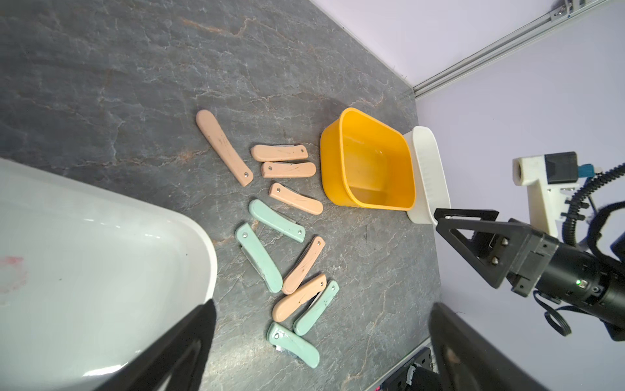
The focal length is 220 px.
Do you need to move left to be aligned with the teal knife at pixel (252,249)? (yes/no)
yes

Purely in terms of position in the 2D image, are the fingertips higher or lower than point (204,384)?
In the 2D image, the fingertips appear higher than point (204,384).

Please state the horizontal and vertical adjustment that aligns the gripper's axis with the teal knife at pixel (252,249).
It's 0.080 m left and 0.099 m down in the gripper's frame.

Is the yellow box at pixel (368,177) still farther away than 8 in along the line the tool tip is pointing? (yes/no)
yes

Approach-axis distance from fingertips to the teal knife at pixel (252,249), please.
0.158 m forward.

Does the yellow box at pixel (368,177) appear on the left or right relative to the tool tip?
Hmm, right.

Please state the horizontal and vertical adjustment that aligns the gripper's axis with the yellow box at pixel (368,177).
The in-plane displacement from the gripper axis to the yellow box at pixel (368,177) amounts to 0.119 m right and 0.105 m down.

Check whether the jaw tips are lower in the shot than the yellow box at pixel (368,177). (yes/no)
Yes.

